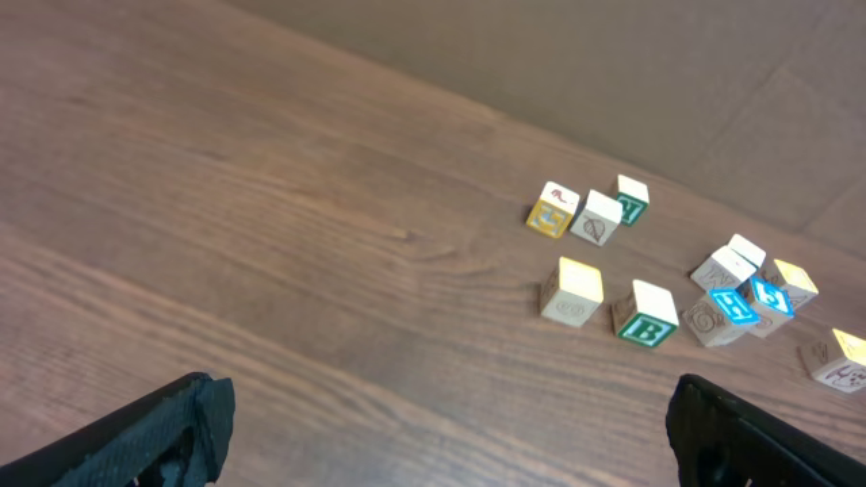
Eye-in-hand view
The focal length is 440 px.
How far to the side of the end effector does the yellow cube at (x=555, y=210) lie, in meters? A rough figure will do. Use a full sentence.
The lateral offset of the yellow cube at (x=555, y=210) from the gripper fingertips is 0.10 meters to the right.

Compute the distance along the gripper's forward axis from the finger tips to the yellow cube at (x=555, y=210). I need it in meters. A rough figure will do. Use a full sentence.
In the pointing direction, the distance still to close between the jaws and the yellow cube at (x=555, y=210) is 0.26 meters.

